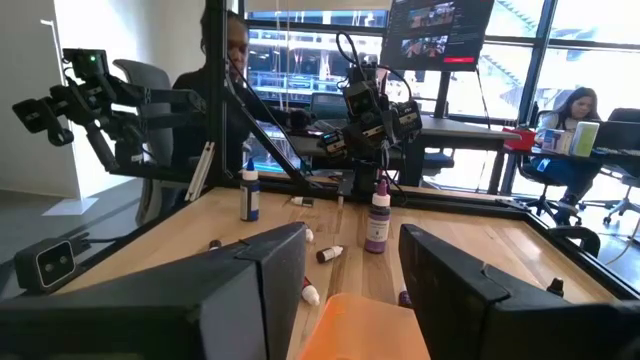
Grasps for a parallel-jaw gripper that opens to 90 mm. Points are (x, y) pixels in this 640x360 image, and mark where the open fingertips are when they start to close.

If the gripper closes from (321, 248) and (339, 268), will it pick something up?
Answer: Yes

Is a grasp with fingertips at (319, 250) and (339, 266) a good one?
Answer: Yes

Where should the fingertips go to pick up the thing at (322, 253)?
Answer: [[317, 264], [346, 250]]

